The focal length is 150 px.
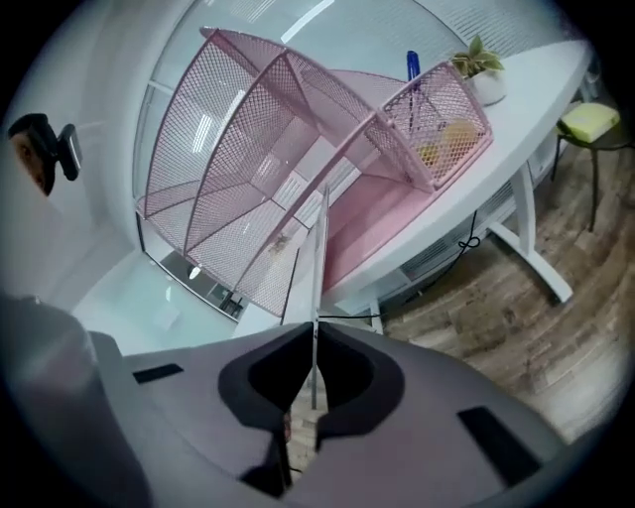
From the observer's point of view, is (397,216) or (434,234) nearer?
(434,234)

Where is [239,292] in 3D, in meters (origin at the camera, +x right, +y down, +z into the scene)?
(-0.103, 0.053, 0.180)

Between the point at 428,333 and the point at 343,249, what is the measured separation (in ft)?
2.73

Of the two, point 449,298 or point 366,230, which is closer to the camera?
point 366,230

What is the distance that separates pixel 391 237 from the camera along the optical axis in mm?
125

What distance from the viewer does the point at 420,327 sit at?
0.69 meters

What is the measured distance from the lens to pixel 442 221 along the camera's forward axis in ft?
0.31

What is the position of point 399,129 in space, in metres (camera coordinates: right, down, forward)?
(0.058, -0.087, 0.081)

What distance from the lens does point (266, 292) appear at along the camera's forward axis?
0.681 ft

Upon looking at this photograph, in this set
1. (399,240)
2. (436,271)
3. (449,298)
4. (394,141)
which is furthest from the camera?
(436,271)

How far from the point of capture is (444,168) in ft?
0.30

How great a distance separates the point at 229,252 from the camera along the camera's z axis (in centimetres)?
20.6

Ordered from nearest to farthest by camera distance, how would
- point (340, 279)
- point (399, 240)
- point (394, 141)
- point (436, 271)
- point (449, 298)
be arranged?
point (394, 141)
point (399, 240)
point (340, 279)
point (449, 298)
point (436, 271)

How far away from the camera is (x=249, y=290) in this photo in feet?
0.63

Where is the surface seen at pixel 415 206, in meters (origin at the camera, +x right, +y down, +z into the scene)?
(0.087, -0.041, 0.118)

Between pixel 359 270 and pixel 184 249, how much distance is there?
20.0cm

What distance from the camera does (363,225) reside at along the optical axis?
18.1 cm

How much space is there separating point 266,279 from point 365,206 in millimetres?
185

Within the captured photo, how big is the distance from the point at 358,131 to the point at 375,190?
15.0 centimetres

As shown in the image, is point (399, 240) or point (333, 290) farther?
point (333, 290)

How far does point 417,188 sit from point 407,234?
0.06 metres

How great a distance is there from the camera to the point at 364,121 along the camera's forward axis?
0.259 feet
